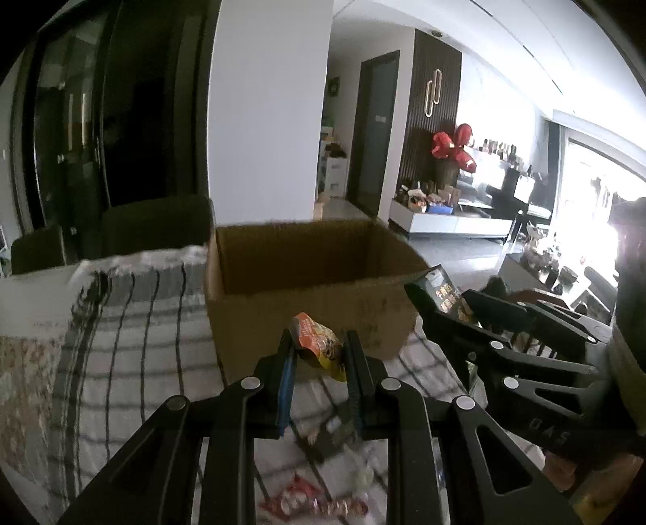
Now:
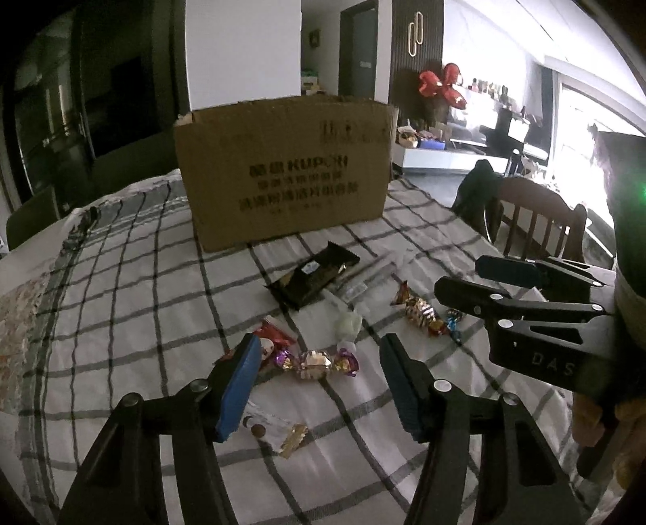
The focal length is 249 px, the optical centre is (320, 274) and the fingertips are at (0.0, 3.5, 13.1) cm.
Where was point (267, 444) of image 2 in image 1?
out of view
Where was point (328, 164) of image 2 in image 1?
[359, 332]
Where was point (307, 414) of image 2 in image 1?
out of view
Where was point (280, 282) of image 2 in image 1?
[308, 439]
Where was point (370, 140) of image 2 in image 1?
[402, 309]
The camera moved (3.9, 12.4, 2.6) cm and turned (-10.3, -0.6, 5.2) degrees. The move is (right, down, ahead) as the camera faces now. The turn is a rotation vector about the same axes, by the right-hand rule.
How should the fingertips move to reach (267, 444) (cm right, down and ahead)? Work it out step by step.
Match in image 1: out of view, so can't triangulate
Estimated depth: about 12.9 cm
Right of the camera: about -3.4 cm
Down from the camera: about 10.8 cm
From the fingertips = (right, down, depth) - fingertips = (-3.4, 10.8, 12.9) - (0.0, 3.5, 13.1) = (-3.4, 7.3, -0.2) cm
Between the fingers? no
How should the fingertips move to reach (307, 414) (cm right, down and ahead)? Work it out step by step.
Match in image 1: out of view, so can't triangulate
Estimated depth: about 14.6 cm
Right of the camera: about -0.8 cm
Down from the camera: about 9.3 cm
From the fingertips = (right, down, depth) - fingertips = (-0.8, 9.3, 14.6) - (0.0, 3.5, 13.1) = (-0.8, 5.8, 1.5) cm
Between the fingers? no
